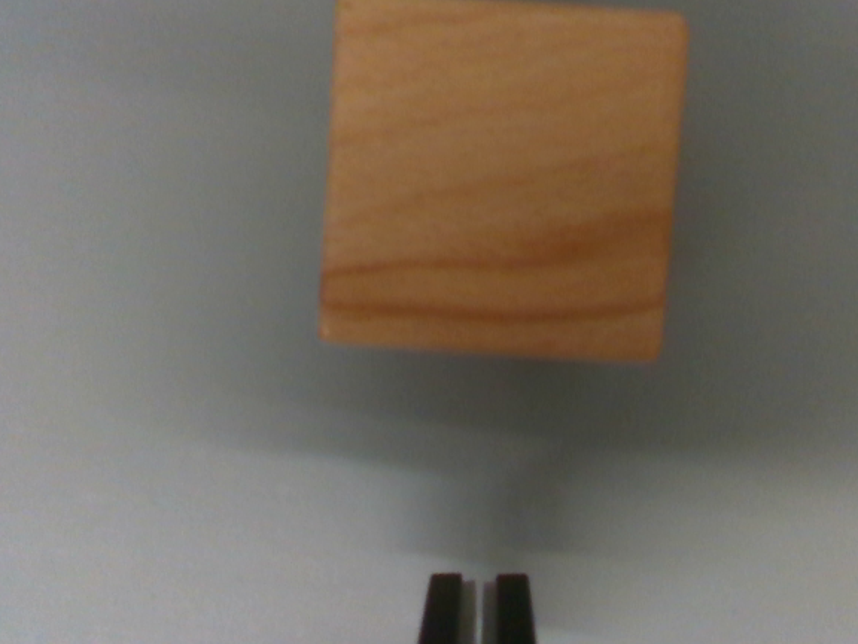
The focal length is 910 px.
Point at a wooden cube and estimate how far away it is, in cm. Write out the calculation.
Location: (502, 175)
Endpoints: (490, 352), (513, 2)
Size in pixels = √((513 − 490)² + (352 − 2)²) = 351 px
True size ≈ 4.3 cm
Distance from the camera = focal length × true size ÷ size in pixels = 910 × 4.3 ÷ 351 = 11.1 cm
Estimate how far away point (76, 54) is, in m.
0.152
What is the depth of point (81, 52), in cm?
15.2
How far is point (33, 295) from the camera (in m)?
0.155
